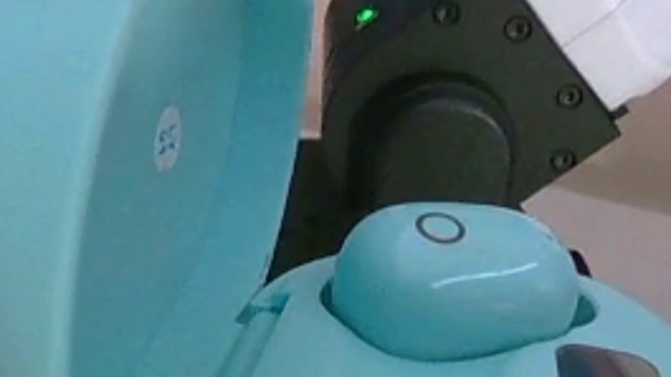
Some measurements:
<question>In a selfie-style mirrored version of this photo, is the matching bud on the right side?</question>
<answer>no</answer>
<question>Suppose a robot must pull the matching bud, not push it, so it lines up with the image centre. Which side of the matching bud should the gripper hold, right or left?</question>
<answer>left</answer>
